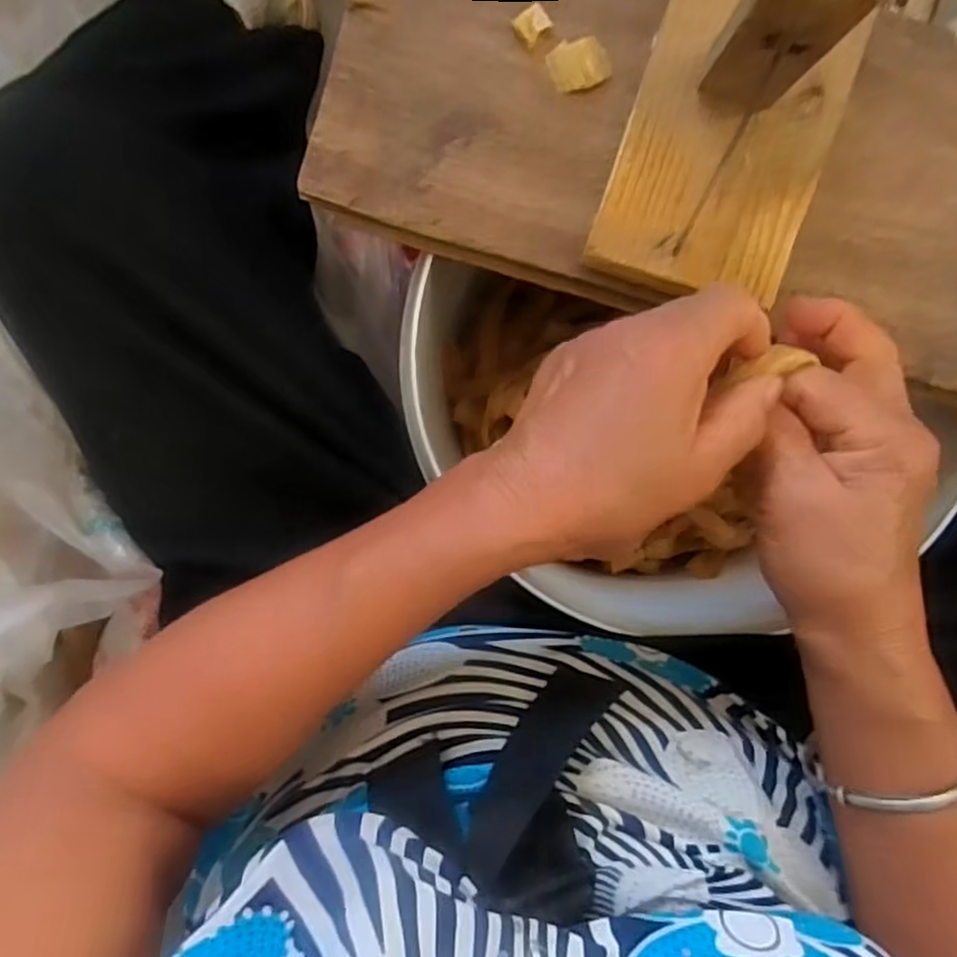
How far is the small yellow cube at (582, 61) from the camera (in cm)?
32.2
